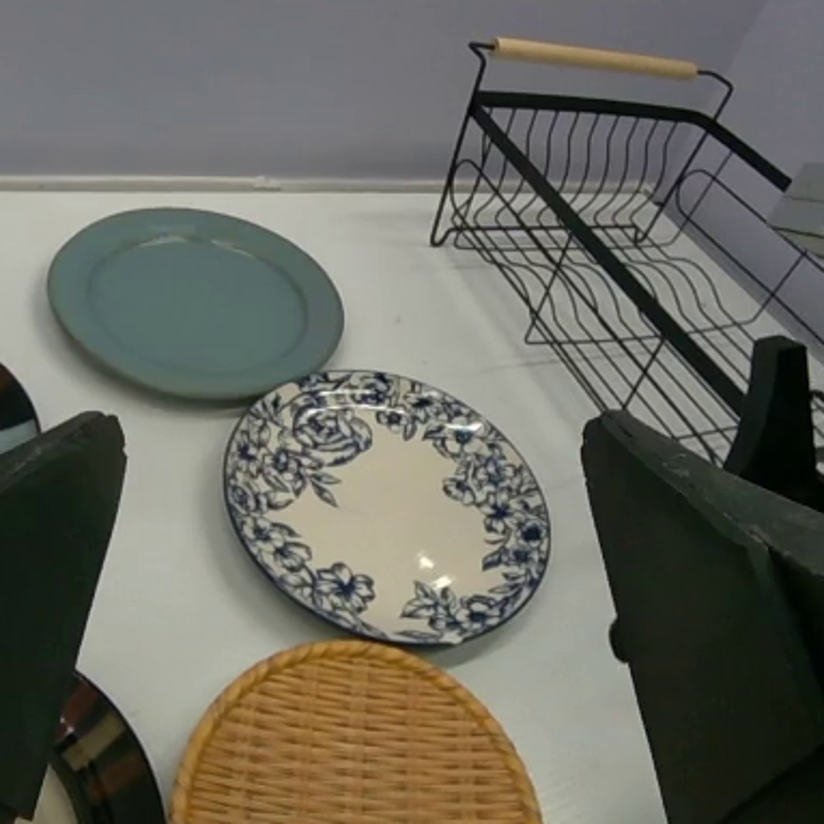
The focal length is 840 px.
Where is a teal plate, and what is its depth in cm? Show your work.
Pixel: (199, 304)
Edges: (50, 268), (338, 340)
Size in the image = √((338 − 50)² + (340 − 268)²) = 297 px
Actual size ≈ 21.7 cm
Distance = focal length × actual size ÷ size in the image = 840 × 21.7 ÷ 297 = 61.4 cm
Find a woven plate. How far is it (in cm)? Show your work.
Pixel: (343, 734)
Edges: (192, 735), (506, 735)
Size in the image = 506 − 192 = 314 px
Actual size ≈ 15.9 cm
Distance = focal length × actual size ÷ size in the image = 840 × 15.9 ÷ 314 = 42.5 cm
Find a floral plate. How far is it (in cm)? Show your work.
Pixel: (381, 498)
Edges: (238, 424), (535, 589)
Size in the image = √((535 − 238)² + (589 − 424)²) = 340 px
Actual size ≈ 21.3 cm
Distance = focal length × actual size ÷ size in the image = 840 × 21.3 ÷ 340 = 52.6 cm
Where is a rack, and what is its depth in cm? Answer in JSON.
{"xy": [616, 207], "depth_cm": 99.4}
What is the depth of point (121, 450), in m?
0.150
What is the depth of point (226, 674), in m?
0.436
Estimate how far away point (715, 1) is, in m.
0.928
